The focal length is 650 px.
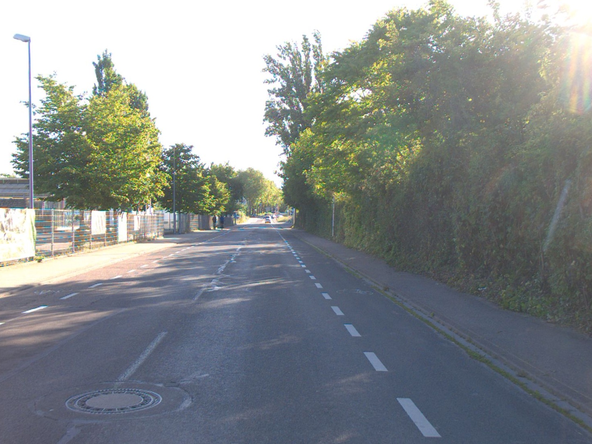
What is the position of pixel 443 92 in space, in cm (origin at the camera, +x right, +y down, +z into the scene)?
(350, -294, 1562)

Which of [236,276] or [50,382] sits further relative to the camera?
[236,276]

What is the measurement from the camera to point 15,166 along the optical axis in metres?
29.2

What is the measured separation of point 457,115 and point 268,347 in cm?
987

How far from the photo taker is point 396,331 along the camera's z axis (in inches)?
339

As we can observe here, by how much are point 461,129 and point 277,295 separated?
6.20m

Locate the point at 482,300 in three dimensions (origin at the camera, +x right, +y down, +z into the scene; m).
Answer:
(3.25, 1.30, 11.46)

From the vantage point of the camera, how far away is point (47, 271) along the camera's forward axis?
58.2 ft

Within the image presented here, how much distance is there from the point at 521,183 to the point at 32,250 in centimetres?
1573

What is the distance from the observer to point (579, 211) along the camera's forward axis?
9.05 metres

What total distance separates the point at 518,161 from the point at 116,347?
28.2ft

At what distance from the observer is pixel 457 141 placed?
15.5 m

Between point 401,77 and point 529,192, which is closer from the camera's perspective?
point 529,192

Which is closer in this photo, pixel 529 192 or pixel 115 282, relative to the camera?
pixel 529 192

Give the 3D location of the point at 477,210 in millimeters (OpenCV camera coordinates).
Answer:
(3964, -248, 14356)

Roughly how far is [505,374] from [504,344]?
1512 mm

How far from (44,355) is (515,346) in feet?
17.5

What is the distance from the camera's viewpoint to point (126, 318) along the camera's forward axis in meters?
9.59

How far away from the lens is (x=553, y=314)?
9.61m

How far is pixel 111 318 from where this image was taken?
9605mm

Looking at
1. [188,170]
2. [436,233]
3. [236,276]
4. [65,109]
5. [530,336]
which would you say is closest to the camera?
[530,336]

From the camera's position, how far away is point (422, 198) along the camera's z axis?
759 inches

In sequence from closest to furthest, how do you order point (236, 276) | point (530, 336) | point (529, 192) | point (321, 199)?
point (530, 336)
point (529, 192)
point (236, 276)
point (321, 199)
